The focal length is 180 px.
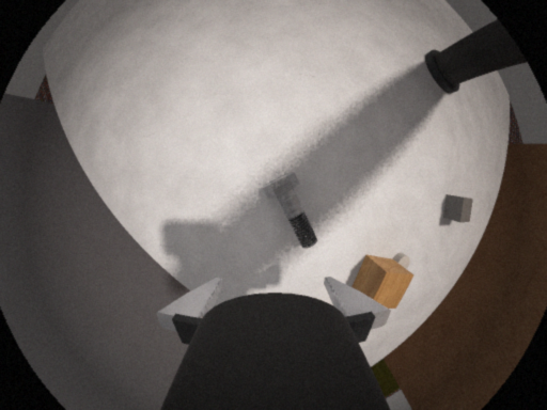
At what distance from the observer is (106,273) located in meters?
0.318

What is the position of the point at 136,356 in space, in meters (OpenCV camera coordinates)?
(-0.304, 0.335, 0.216)

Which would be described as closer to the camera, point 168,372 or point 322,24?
point 322,24

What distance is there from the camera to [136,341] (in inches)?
9.78

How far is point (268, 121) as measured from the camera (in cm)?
18.7

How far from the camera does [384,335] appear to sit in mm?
247

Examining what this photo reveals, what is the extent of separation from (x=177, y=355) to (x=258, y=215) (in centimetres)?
44.1

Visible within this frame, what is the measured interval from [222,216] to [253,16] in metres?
0.290

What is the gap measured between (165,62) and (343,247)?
0.354 meters

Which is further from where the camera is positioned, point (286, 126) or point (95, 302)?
point (95, 302)

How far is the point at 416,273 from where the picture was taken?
225 mm

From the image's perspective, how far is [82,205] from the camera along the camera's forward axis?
1.233 feet

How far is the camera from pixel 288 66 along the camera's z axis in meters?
0.176

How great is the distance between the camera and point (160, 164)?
0.628 feet

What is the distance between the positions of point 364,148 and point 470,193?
0.288 meters

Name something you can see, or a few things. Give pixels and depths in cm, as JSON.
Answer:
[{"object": "block", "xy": [383, 280], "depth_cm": 16.5}, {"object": "cap", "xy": [402, 259], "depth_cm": 20.3}, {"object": "cube", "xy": [457, 208], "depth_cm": 17.9}, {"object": "bolt", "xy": [292, 207], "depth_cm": 17.7}]

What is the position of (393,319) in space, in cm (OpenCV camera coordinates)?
(22.7, 21.7, 24.1)
